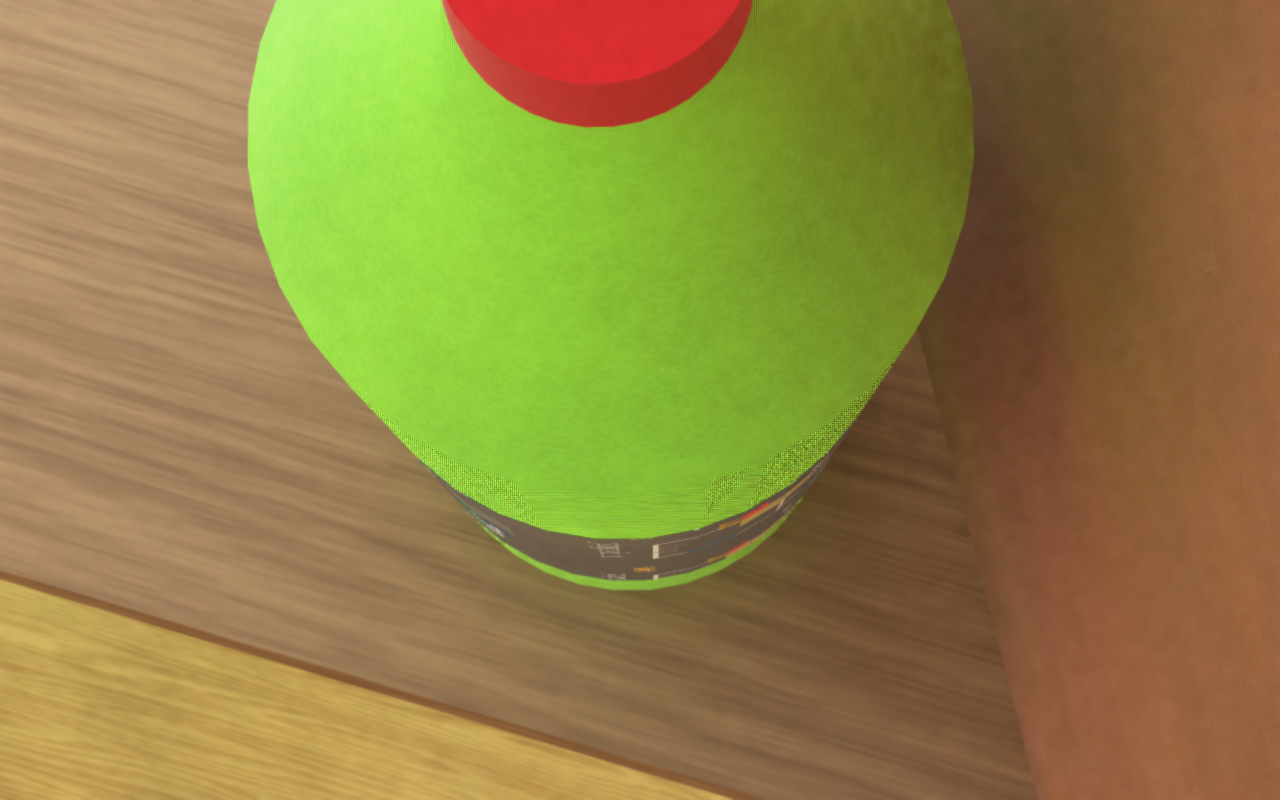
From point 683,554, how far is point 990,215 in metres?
0.078

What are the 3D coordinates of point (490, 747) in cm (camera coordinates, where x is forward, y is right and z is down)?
(119.6, -7.4, 17.2)

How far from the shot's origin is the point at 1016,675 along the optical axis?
19.71 inches

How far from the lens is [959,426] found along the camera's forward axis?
49.8cm

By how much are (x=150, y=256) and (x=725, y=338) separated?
11.31 inches

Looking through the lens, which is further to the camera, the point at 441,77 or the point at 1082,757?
the point at 1082,757

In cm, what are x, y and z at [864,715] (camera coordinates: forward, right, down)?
(51.3, 4.8, 6.7)

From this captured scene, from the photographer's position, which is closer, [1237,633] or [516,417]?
[516,417]

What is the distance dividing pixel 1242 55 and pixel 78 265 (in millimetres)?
334

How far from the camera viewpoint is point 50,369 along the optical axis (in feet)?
1.720

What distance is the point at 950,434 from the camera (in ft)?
1.682

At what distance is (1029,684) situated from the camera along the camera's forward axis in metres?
0.486

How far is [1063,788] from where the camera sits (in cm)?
47.5

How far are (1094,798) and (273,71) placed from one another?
0.230m

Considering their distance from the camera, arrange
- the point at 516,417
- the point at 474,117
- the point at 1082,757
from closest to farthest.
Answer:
the point at 474,117 < the point at 516,417 < the point at 1082,757

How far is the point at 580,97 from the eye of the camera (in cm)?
21.7

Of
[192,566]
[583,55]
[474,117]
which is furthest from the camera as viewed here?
[192,566]

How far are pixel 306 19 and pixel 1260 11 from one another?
10.8 centimetres

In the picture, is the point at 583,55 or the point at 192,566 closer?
the point at 583,55

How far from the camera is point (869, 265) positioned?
0.898 ft

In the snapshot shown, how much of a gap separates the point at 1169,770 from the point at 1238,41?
0.154 meters

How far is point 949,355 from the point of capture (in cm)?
48.8

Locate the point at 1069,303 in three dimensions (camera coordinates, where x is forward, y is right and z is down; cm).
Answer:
(36.2, 6.4, -1.4)
